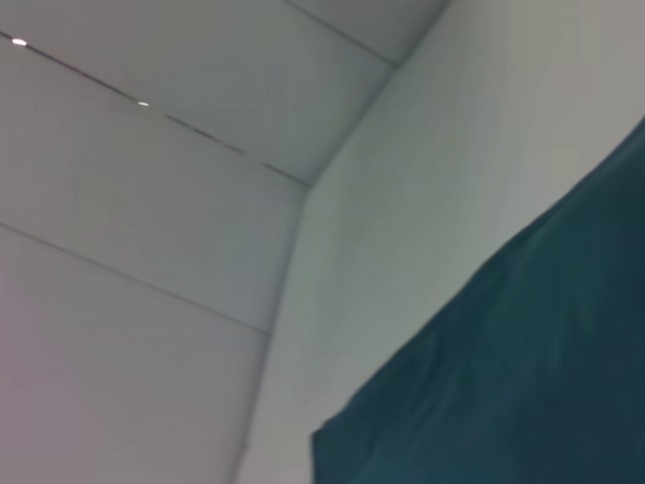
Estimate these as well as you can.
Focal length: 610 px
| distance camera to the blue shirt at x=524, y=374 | 0.415 metres |
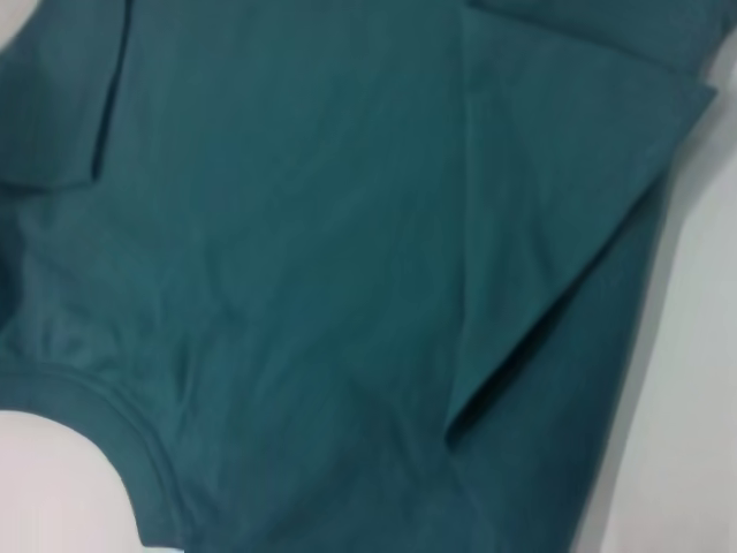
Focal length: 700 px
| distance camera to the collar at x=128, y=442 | 0.337 metres |
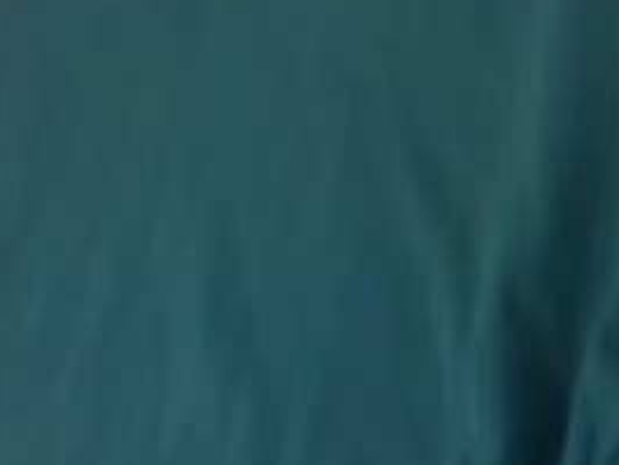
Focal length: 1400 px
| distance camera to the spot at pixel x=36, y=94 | 0.448 metres |
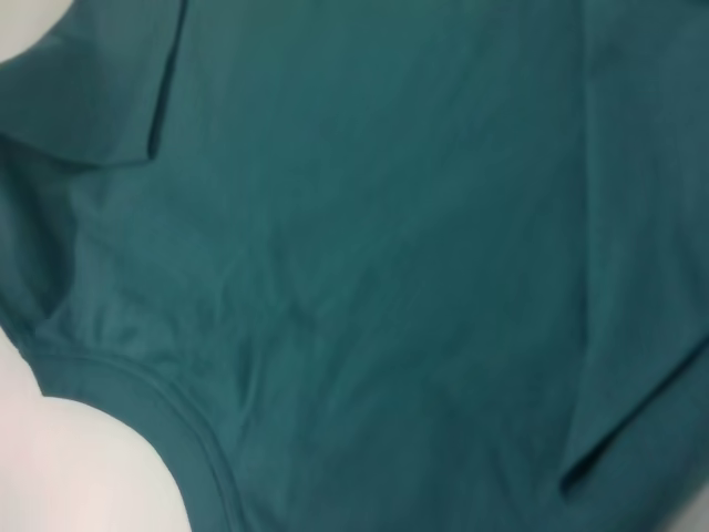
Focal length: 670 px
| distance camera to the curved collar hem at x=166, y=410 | 0.313 metres |
